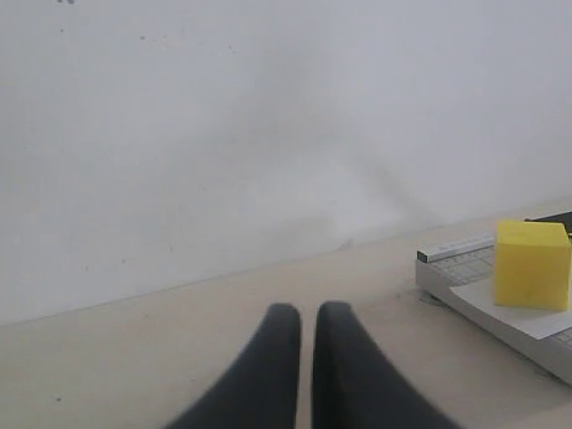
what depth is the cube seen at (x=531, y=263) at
The cube seen at (x=531, y=263) appears at a camera distance of 52.5 cm.

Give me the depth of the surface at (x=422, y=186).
The estimated depth of the surface at (x=422, y=186) from the camera is 79.1 cm.

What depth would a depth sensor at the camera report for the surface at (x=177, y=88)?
The distance between the lens and the surface at (x=177, y=88) is 65.4 cm.

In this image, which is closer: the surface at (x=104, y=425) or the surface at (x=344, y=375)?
Of the surface at (x=104, y=425) and the surface at (x=344, y=375), the shallower in depth is the surface at (x=344, y=375).

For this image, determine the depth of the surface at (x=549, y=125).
In camera coordinates, the surface at (x=549, y=125) has a depth of 83.5 cm.

